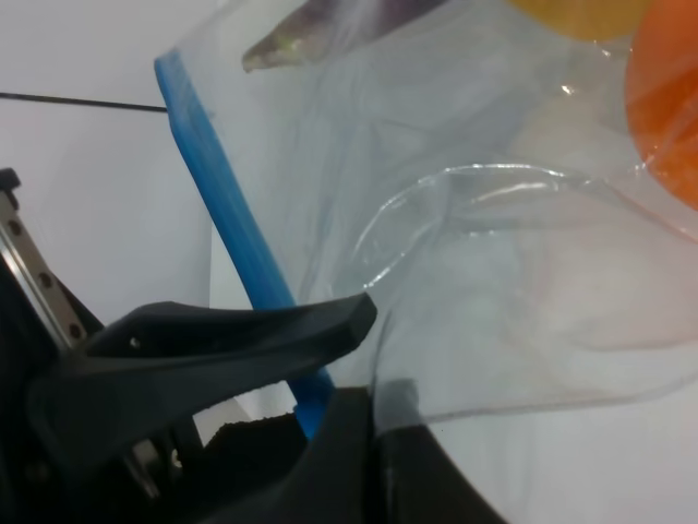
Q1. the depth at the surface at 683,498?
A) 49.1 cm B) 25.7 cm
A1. B

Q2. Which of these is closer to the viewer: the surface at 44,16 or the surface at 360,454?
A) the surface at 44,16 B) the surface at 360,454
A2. B

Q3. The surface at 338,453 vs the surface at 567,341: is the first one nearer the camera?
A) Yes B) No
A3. A

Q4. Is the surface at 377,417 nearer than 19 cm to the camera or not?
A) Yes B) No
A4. A

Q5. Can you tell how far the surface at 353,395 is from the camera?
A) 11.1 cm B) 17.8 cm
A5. A

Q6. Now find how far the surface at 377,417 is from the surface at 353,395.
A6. 0.9 cm

